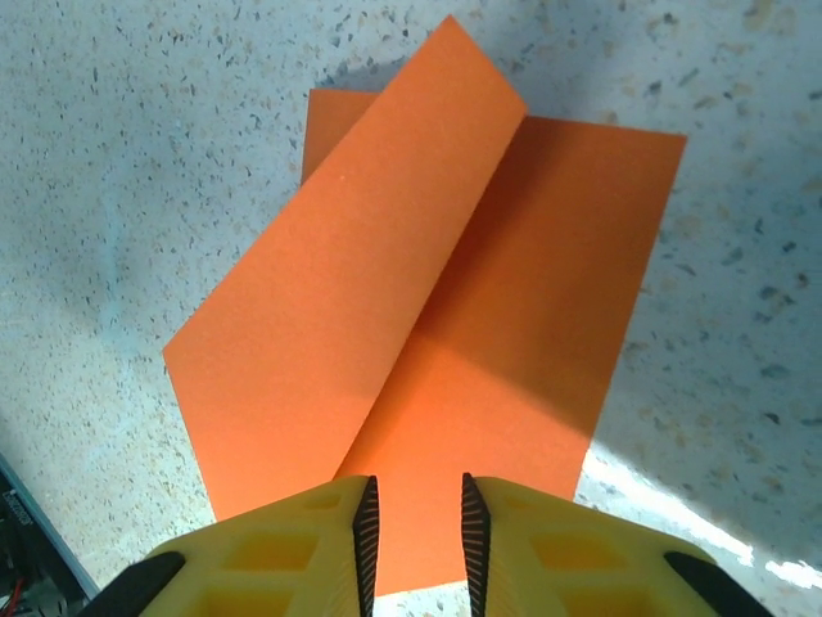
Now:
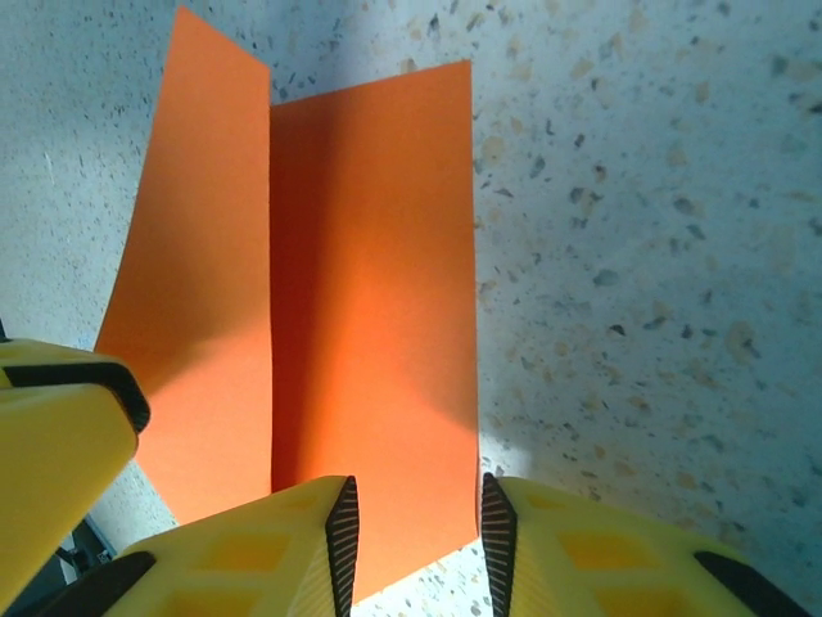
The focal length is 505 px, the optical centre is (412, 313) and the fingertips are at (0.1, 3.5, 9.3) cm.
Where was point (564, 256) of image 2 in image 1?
[735, 342]
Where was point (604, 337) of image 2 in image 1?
[755, 420]
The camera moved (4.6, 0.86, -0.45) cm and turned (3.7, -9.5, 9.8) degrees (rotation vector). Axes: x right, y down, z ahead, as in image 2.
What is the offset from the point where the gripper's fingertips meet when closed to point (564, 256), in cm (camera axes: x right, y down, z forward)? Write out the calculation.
Same point in image 1: (735, 342)
Lens distortion: small
With the camera's turn undone = (735, 342) rotated by (-3.7, 9.5, -9.8) degrees = (872, 310)
Shift in x = 872 - 564 = 308 px
Pixels from centre = 872 - 412 = 460 px
Depth = (focal length * move right - pixels from centre * move ahead) / shift = (505 * 4.6 - 460 * (-0.45)) / 308 = (2323 - (-207)) / 308 = 2530 / 308 = 8.2 cm
Right of the camera = (x - centre x) * depth / focal length = (564 - 412) * 8.2 / 505 = 2.5 cm
Down from the camera = (y - centre y) * depth / focal length = (256 - 313) * 8.2 / 505 = -0.9 cm
From the fingertips = (right, down, depth) - fingertips = (2.5, -0.9, 8.2) - (0.1, 3.5, 9.3) = (2.4, -4.4, -1.1) cm
Is that point where the fingertips would close? no
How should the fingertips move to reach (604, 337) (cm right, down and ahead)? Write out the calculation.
Same point in image 1: (755, 420)
Lens distortion: small
With the camera's turn undone = (755, 420) rotated by (-3.7, 9.5, -9.8) degrees = (920, 395)
Shift in x = 920 - 604 = 316 px
Pixels from centre = 920 - 412 = 508 px
Depth = (focal length * move right - pixels from centre * move ahead) / shift = (505 * 4.6 - 508 * (-0.45)) / 316 = (2323 - (-228.6)) / 316 = 2551.6 / 316 = 8.1 cm
Right of the camera = (x - centre x) * depth / focal length = (604 - 412) * 8.1 / 505 = 3.1 cm
Down from the camera = (y - centre y) * depth / focal length = (337 - 313) * 8.1 / 505 = 0.4 cm
From the fingertips = (right, down, depth) - fingertips = (3.1, 0.4, 8.1) - (0.1, 3.5, 9.3) = (3.0, -3.1, -1.2) cm
Is that point where the fingertips would close? no
